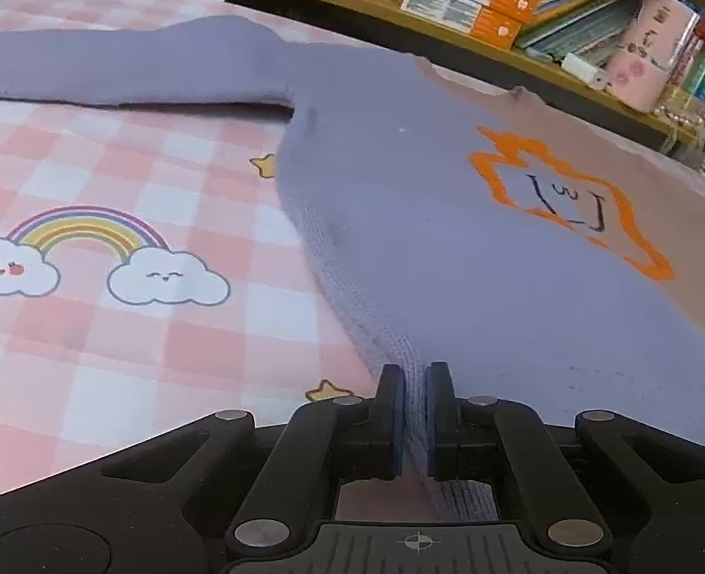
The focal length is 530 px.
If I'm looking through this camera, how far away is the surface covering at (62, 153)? 8.7 inches
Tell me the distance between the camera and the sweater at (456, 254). 9.4 inches
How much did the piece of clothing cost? The photo can't tell me what it cost.
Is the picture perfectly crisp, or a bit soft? A bit soft.
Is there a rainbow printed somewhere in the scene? Yes, a rainbow between two clouds is printed on the left side.
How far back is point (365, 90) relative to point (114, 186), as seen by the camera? 5.9 inches
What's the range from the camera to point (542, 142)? 16.9 inches
